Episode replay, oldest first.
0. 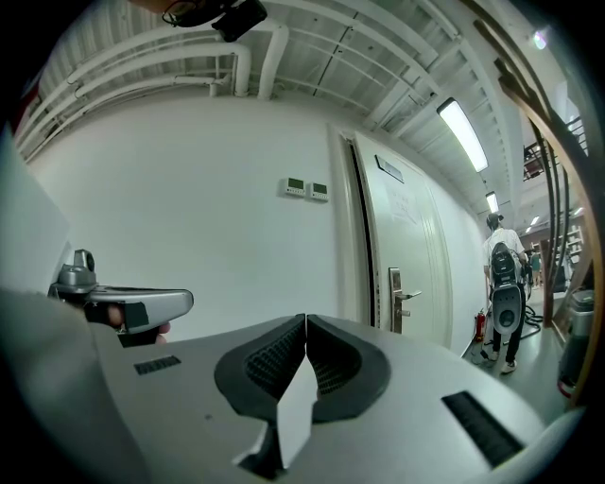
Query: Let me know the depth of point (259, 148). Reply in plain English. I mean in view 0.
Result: The camera is separated from point (259, 148) by 582 millimeters.
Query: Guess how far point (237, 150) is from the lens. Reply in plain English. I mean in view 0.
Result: Relative to the camera, point (237, 150) sits at a depth of 540 millimeters.
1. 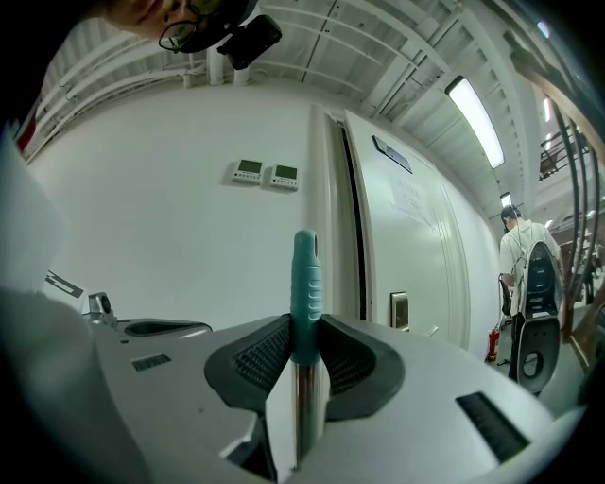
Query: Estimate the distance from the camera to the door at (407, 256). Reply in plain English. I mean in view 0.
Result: The estimated depth of the door at (407, 256) from the camera is 675 millimeters.
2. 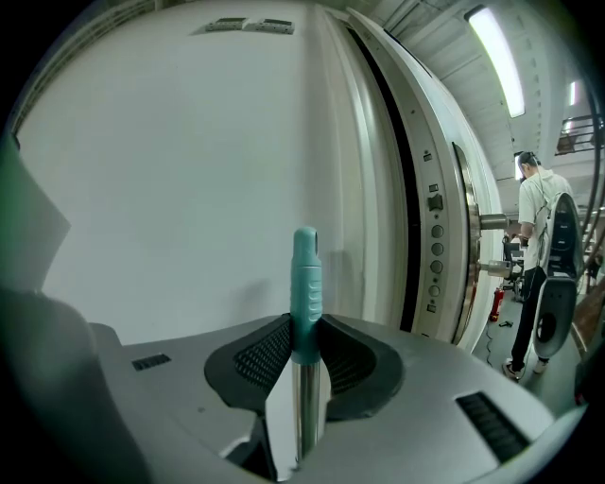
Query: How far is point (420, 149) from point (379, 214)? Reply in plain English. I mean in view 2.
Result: A straight line from point (420, 149) to point (379, 214) would be 169 millimeters long.
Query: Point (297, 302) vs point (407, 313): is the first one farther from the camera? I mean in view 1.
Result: no
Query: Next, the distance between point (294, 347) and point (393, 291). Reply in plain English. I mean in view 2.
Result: Measured point to point, point (294, 347) and point (393, 291) are 163 millimeters apart.
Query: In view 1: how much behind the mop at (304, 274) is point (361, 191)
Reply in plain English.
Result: Seen from the camera, point (361, 191) lies further off than the mop at (304, 274) by about 371 millimeters.
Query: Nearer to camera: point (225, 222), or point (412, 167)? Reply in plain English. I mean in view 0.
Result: Of point (225, 222) and point (412, 167), the one in front from the camera's view is point (225, 222).
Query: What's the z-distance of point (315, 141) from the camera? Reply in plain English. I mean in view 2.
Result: The distance from the camera to point (315, 141) is 151 millimeters.
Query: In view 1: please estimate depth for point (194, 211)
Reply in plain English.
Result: Point (194, 211) is at a depth of 317 millimeters.
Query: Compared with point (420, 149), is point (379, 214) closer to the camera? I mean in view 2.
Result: yes
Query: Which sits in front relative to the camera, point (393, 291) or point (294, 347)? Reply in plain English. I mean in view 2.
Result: Out of point (393, 291) and point (294, 347), closest to the camera is point (294, 347).
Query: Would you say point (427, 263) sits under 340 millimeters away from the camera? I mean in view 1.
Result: no
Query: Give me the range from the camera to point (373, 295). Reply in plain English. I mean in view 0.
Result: The distance between the lens and point (373, 295) is 601 millimeters.
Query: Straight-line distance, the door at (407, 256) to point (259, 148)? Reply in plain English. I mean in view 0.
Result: Straight-line distance, the door at (407, 256) to point (259, 148): 931 millimeters.
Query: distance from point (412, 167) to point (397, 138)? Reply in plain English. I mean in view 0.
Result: The Euclidean distance from point (412, 167) to point (397, 138) measures 542 millimeters.
